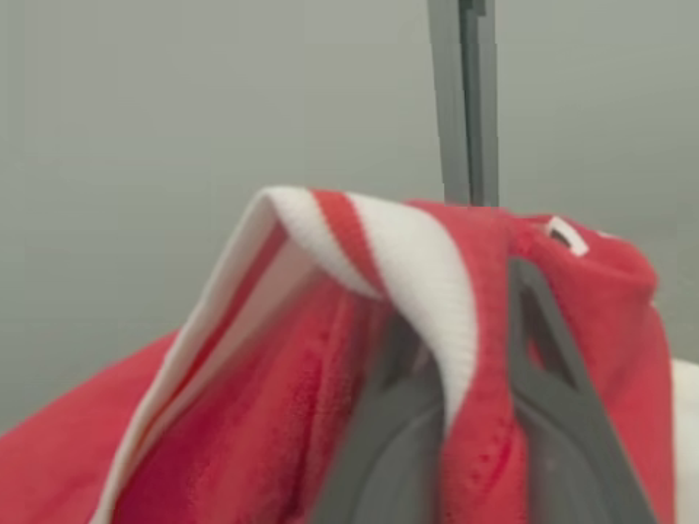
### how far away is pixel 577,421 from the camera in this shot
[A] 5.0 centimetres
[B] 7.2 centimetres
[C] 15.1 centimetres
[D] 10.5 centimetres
B

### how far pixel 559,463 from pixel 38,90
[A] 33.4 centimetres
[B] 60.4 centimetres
B

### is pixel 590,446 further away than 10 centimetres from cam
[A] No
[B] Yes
A

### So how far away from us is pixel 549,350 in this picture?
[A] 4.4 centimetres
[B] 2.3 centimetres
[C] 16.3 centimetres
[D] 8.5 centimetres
D

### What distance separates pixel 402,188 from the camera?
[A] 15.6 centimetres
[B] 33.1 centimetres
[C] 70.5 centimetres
C

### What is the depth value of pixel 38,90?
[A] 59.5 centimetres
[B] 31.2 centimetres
A

